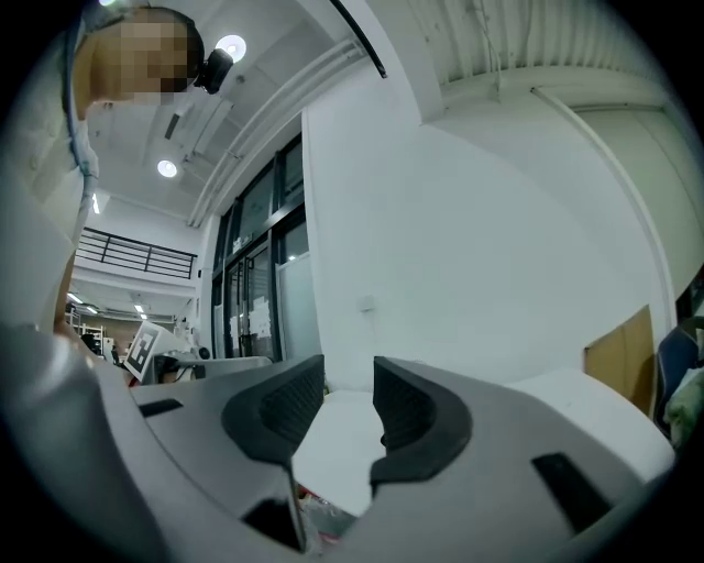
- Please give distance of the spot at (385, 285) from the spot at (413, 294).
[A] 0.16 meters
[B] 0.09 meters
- [A] 0.16 meters
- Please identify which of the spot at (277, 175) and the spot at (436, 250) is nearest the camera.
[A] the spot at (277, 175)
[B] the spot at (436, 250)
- [B] the spot at (436, 250)
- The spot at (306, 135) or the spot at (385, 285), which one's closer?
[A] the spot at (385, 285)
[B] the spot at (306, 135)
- [A] the spot at (385, 285)
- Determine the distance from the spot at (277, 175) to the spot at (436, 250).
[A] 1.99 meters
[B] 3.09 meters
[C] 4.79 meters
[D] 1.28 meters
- [B] 3.09 meters
